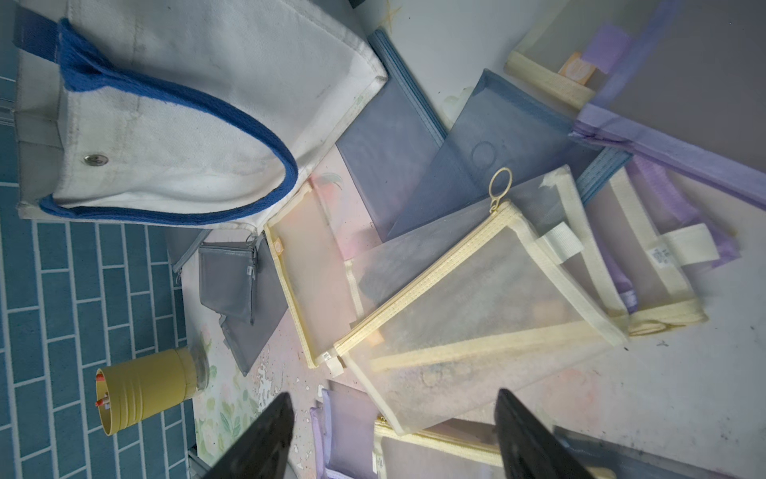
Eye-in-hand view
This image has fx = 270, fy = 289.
<question>Is the white label at [660, 255] located at the right of the gripper, in this picture?</question>
<answer>Yes.</answer>
<question>If the gripper were to line up with the small metal snap at [94, 160], would it shift left or right?</question>
<answer>Left.</answer>
<question>Going 5.1 inches along the direction the fingers point: short of the white label at [660, 255] still?</question>
<answer>No.</answer>
